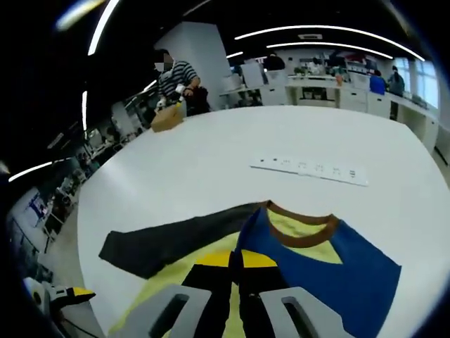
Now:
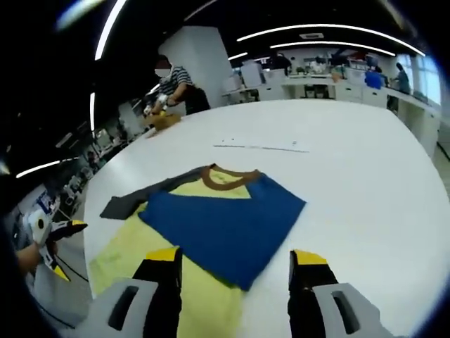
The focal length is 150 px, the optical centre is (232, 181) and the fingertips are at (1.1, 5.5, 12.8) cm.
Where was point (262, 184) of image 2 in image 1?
[344, 237]
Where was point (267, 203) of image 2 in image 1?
[361, 270]
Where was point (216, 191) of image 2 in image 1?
[292, 250]
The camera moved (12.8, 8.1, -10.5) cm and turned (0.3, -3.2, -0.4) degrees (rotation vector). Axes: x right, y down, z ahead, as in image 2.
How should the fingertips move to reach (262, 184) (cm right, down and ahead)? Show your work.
Match in image 1: (344, 237)
Lens distortion: too large to triangulate
Depth by eye ~ 26.3 cm
Right of the camera = (x - centre x) * depth / focal length = (262 - 232) * 26.3 / 150 = 5.3 cm
Down from the camera = (y - centre y) * depth / focal length = (184 - 181) * 26.3 / 150 = 0.5 cm
Offset = (right, down, depth) - fingertips = (5.3, 0.5, 26.3) - (1.1, 5.5, 12.8) = (4.2, -5.0, 13.5) cm
Would closing now pinch that exact spot? no
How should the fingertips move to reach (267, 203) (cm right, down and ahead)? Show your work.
Match in image 1: (361, 270)
Lens distortion: too large to triangulate
Depth by eye ~ 22.6 cm
Right of the camera ~ 5.4 cm
Down from the camera ~ 3.5 cm
Offset = (right, down, depth) - fingertips = (5.4, 3.5, 22.6) - (1.1, 5.5, 12.8) = (4.3, -2.0, 9.8) cm
Would closing now pinch that exact spot? no
